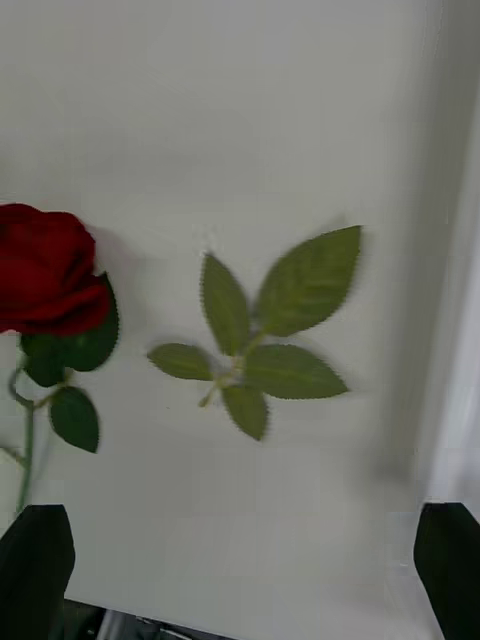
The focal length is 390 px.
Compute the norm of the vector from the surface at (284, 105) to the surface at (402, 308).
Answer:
about 4.8 inches
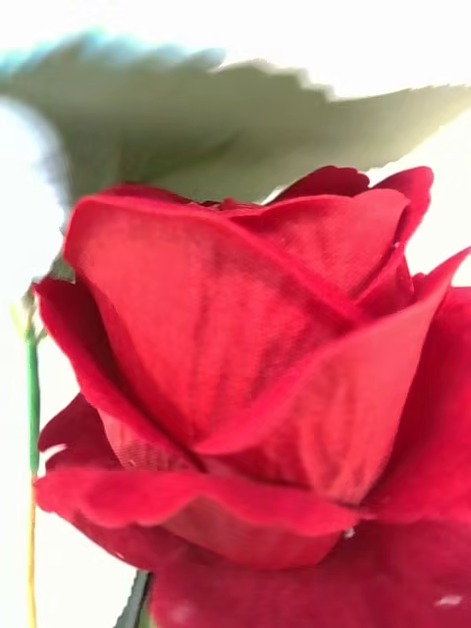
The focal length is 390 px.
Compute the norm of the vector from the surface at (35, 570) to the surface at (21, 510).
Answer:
about 1.0 inches
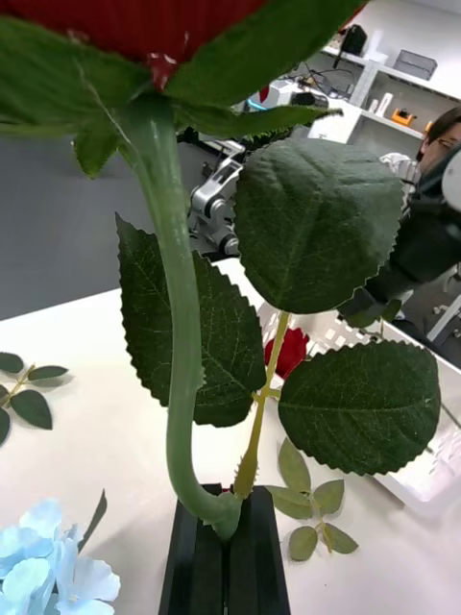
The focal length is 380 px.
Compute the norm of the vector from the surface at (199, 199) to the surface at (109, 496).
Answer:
about 73.0 inches
